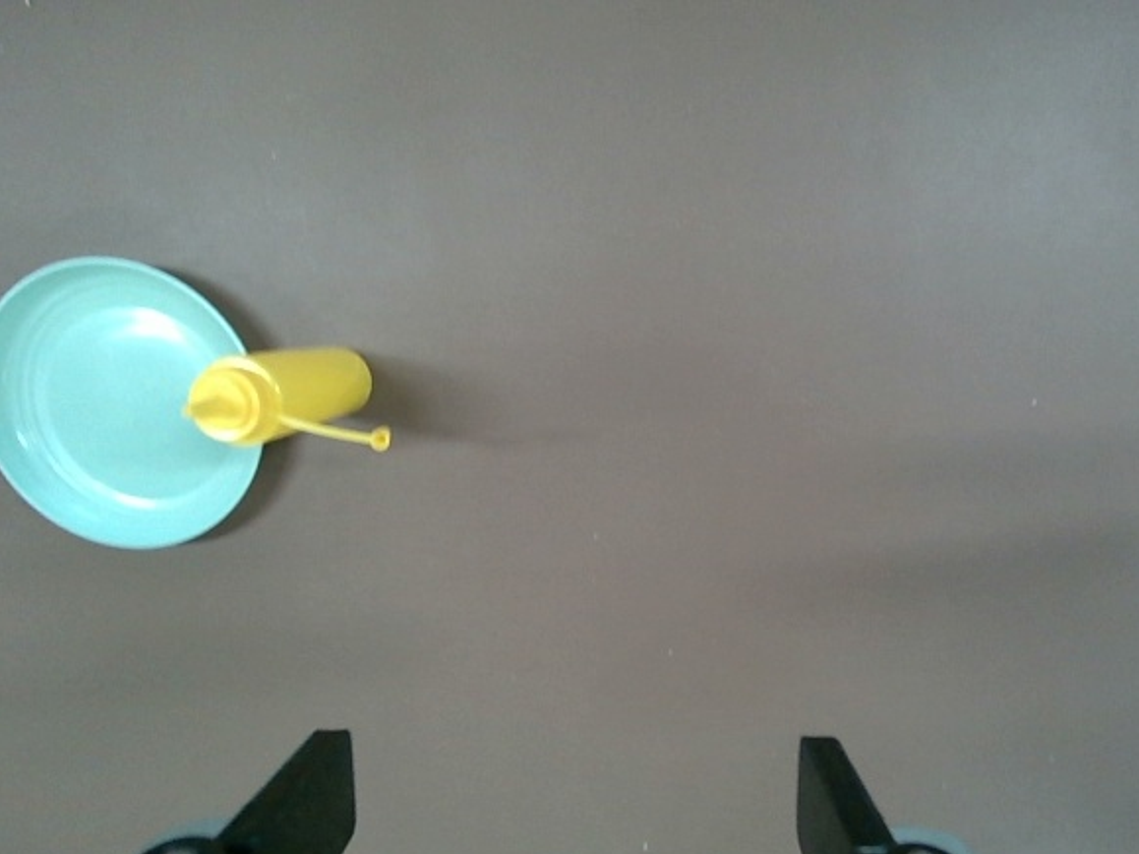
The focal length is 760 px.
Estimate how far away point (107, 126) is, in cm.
50.2
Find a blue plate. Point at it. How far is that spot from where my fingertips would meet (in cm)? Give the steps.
Where the fingertips would meet: pixel (582, 753), depth ≈ 16.4 cm
Blue plate: pixel (105, 339), depth ≈ 52.5 cm
Ahead = object depth - fingertip depth = 52.5 - 16.4 = 36.1 cm
Right of the fingertips ≈ -35.7 cm
Down from the fingertips ≈ -15.5 cm
Total distance = √(ahead² + right² + down²) = √(36.1² + (-35.7)² + (-15.5)²) = 53.1 cm
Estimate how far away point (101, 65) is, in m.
0.494
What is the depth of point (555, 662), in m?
0.578
